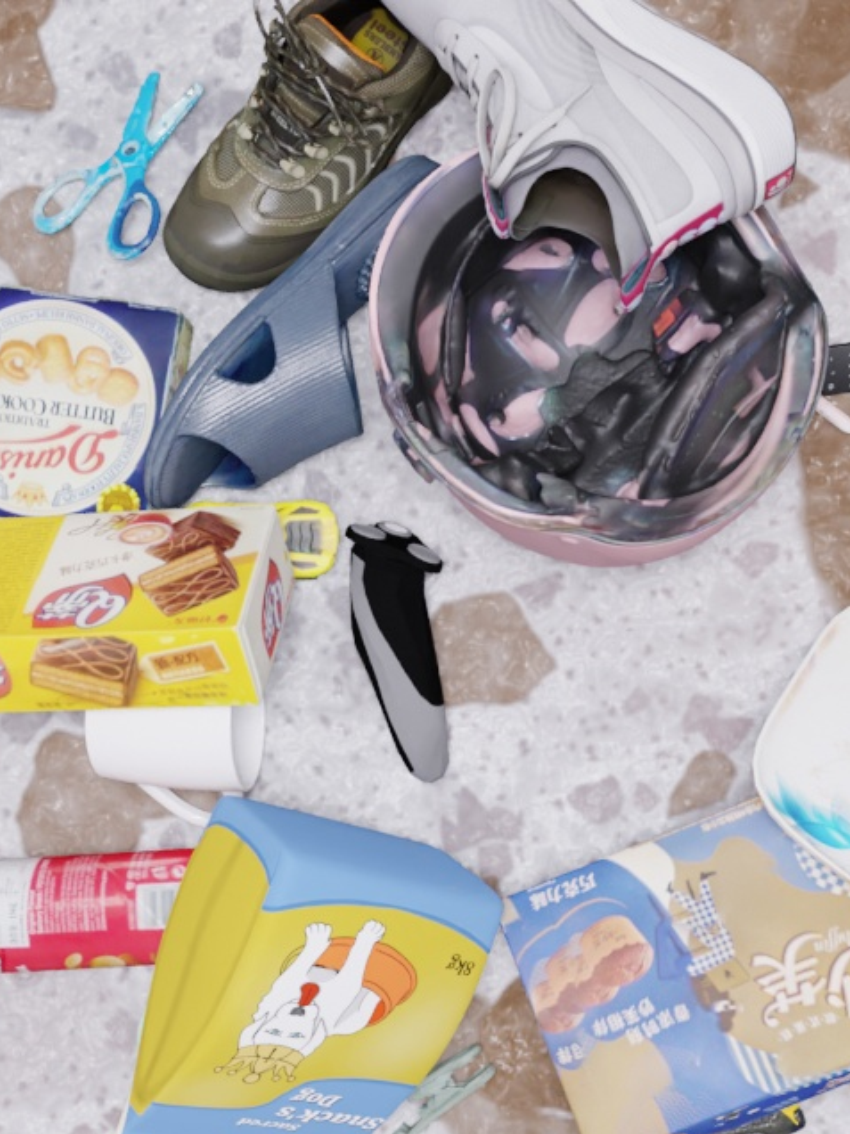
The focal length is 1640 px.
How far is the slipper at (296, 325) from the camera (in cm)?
95.1
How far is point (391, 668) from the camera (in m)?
0.938
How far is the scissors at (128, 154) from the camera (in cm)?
99.9
